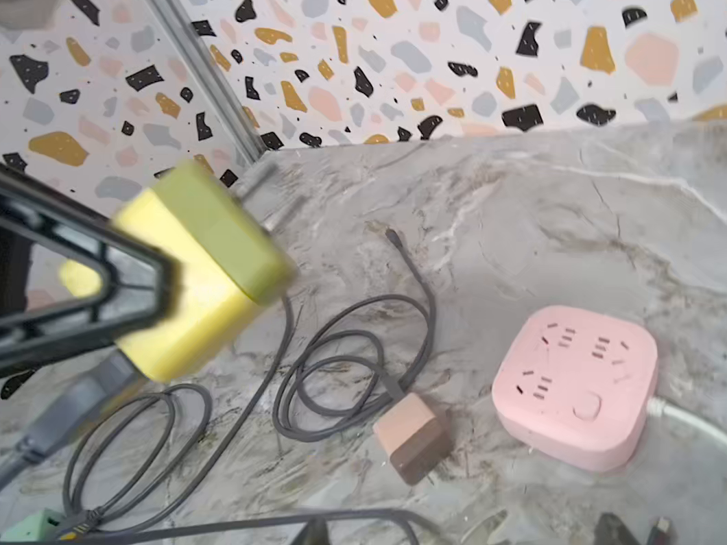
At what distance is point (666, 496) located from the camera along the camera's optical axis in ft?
0.772

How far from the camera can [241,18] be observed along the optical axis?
2.513 feet

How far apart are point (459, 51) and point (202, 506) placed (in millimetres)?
553

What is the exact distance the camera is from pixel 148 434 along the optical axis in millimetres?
483

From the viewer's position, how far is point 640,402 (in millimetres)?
251

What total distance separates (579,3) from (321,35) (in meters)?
0.373

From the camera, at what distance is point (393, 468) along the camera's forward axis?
33.6 cm

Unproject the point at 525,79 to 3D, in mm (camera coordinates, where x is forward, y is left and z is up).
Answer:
(578, -215, 237)

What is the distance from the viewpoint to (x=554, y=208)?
456mm

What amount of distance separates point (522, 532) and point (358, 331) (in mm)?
231

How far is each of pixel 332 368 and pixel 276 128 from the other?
0.574 metres

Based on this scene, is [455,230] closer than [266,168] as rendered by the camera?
Yes

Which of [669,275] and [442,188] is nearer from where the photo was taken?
[669,275]

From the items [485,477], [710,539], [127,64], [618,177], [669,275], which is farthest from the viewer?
[127,64]

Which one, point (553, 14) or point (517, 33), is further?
point (517, 33)

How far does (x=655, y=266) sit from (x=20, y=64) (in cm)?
79.9

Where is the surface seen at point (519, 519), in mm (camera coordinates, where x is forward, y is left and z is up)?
(268, -96, -142)

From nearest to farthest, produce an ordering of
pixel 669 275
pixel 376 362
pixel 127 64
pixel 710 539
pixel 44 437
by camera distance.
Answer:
pixel 44 437, pixel 710 539, pixel 669 275, pixel 376 362, pixel 127 64

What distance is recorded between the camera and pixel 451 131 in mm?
692

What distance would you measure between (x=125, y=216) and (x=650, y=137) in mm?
527

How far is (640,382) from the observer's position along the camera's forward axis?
259 millimetres

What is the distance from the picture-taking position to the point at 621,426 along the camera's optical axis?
247 millimetres

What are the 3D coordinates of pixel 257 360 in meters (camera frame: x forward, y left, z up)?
(0.491, 0.098, -0.082)
